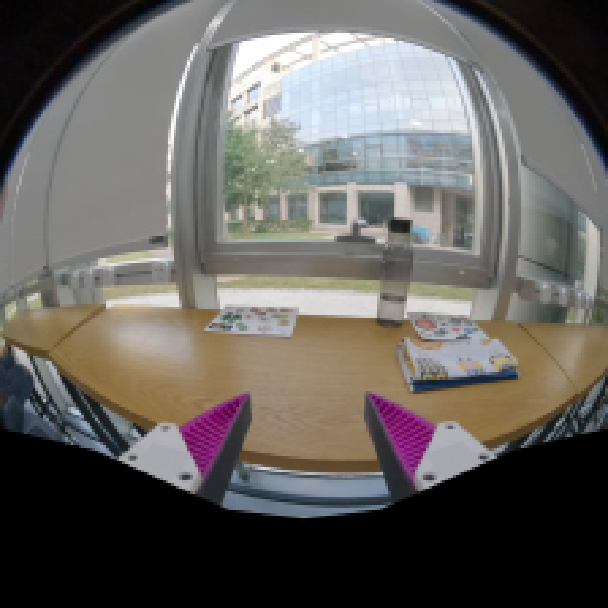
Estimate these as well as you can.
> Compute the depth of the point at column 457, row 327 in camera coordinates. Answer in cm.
It's about 52.0 centimetres away.
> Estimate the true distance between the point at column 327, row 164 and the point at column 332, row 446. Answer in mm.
644 millimetres or so.
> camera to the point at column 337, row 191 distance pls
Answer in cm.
That's 59.9 centimetres.
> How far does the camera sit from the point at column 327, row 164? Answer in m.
Roughly 0.573 metres from the viewpoint.
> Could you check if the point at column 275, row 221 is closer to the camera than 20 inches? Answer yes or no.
No.
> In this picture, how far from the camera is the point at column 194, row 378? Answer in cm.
It's about 36.6 centimetres away.
